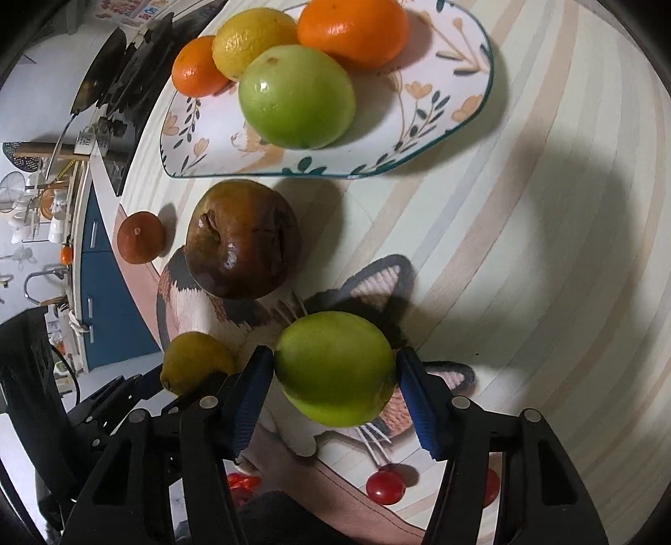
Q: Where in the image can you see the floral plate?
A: x=452, y=105
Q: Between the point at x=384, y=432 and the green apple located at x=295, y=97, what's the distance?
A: Roughly 17.2 centimetres.
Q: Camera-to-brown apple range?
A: Roughly 9.8 centimetres.
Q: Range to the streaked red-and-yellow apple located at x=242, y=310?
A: No streaked red-and-yellow apple in view.
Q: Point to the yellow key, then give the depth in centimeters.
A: No yellow key in this image.
